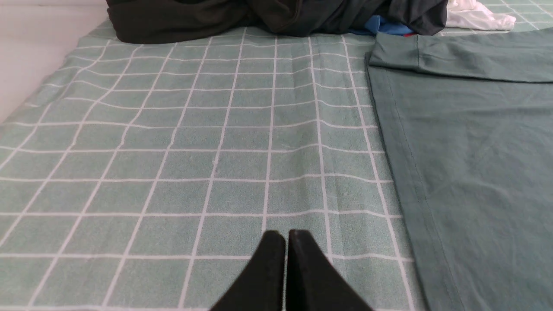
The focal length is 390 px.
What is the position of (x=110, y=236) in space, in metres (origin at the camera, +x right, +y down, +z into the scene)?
(-0.123, 0.056, 0.286)

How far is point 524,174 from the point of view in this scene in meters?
0.327

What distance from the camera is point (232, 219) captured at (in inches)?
11.67

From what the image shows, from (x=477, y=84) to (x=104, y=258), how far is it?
0.413 m

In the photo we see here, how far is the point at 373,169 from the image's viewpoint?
0.337 m

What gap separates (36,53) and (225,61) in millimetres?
290

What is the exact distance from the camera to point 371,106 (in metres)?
0.415

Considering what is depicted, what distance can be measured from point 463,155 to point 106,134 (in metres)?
0.336

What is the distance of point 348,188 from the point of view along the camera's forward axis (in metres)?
0.317

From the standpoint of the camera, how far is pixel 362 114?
1.325 ft

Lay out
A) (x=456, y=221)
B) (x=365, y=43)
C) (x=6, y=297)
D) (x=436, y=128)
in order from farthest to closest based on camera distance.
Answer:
1. (x=365, y=43)
2. (x=436, y=128)
3. (x=456, y=221)
4. (x=6, y=297)

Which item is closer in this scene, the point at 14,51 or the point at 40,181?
the point at 40,181

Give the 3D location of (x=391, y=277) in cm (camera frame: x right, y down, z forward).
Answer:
(7.3, 7.6, 25.3)

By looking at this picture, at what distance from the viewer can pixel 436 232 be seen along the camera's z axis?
0.282 meters

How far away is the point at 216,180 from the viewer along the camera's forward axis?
0.330m

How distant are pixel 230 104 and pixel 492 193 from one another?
10.44 inches

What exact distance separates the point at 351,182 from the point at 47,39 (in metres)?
0.555

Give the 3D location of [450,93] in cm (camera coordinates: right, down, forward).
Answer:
(18.7, -7.2, 42.5)

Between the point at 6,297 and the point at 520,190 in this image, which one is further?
the point at 520,190

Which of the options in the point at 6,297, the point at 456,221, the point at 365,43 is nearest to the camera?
the point at 6,297

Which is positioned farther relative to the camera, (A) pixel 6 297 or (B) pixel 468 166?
(B) pixel 468 166

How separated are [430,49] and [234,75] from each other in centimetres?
26.0

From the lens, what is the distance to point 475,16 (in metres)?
0.575
